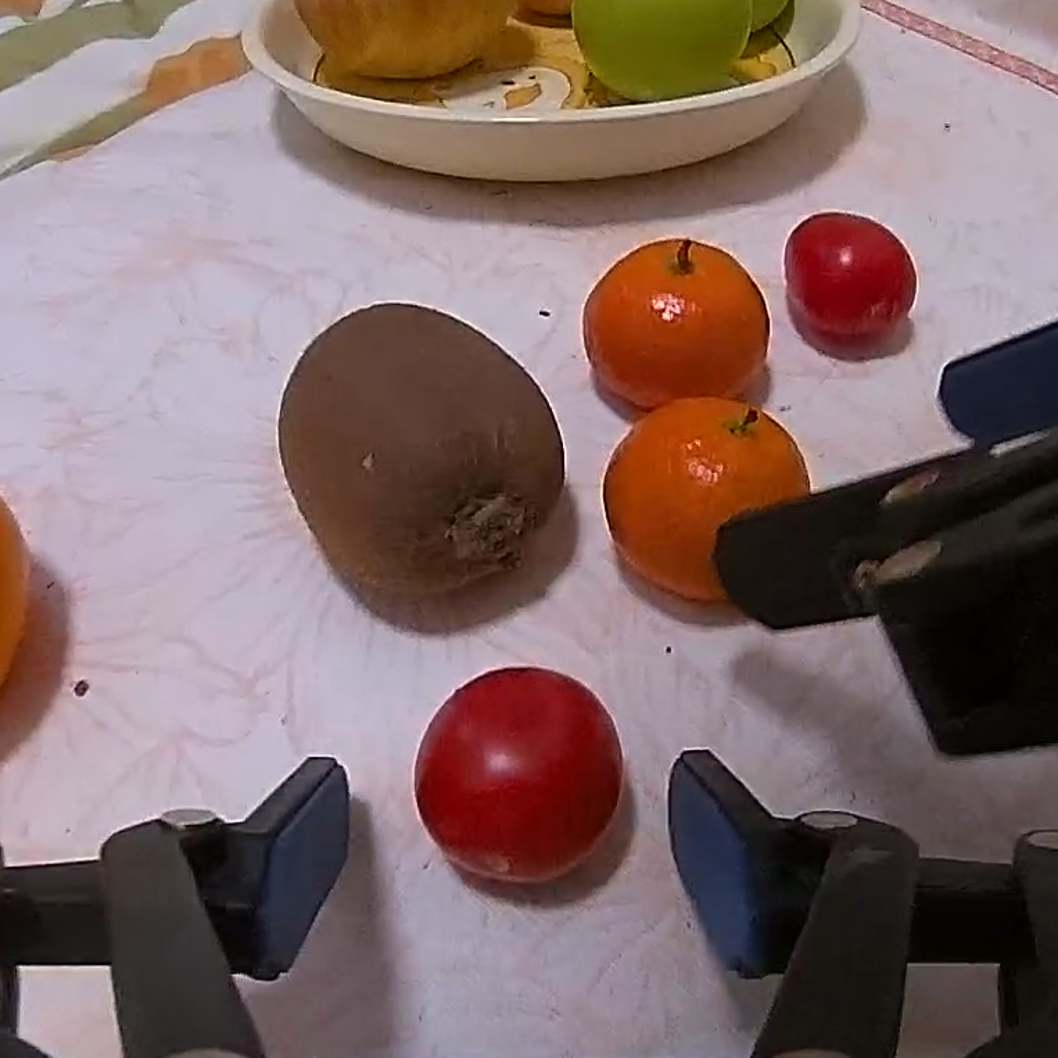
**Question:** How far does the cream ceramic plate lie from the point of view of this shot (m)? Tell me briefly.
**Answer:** Somewhere near 0.240 metres.

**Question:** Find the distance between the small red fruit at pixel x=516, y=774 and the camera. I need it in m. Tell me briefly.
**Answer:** About 0.144 metres.

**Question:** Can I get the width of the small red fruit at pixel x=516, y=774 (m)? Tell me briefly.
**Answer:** About 0.030 metres, judging by the image.

